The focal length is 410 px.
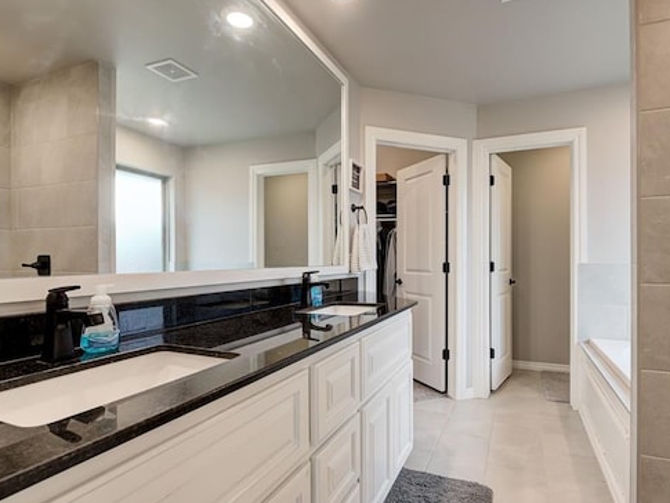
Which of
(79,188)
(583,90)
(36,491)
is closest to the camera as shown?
(36,491)

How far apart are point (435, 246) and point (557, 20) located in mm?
1782

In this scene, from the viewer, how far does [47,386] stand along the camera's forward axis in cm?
89

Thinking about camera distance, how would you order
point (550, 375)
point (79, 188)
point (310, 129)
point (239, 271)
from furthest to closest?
point (550, 375) > point (310, 129) > point (239, 271) > point (79, 188)

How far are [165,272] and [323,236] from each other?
3.82ft

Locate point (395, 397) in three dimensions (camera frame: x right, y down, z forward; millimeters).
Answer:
(295, 700, 1909)

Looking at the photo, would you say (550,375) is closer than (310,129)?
No

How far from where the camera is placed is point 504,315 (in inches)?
145

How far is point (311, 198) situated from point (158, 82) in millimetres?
1057

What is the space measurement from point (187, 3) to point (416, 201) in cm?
252

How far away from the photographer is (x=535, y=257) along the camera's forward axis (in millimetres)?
4074

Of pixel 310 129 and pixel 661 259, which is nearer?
pixel 661 259

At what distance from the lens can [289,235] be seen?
2.16 m

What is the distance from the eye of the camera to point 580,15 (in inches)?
82.0

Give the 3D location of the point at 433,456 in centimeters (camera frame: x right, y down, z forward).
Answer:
(58, 121, 231)

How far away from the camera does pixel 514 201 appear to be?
13.7ft

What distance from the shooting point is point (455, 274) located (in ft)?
10.7

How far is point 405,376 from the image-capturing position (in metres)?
2.06

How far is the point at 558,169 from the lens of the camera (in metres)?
3.97

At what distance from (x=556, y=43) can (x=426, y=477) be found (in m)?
2.58

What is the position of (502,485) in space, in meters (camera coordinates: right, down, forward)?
(0.86, 1.20, 1.99)

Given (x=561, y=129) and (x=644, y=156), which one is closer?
(x=644, y=156)

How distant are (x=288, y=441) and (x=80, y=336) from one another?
1.93ft
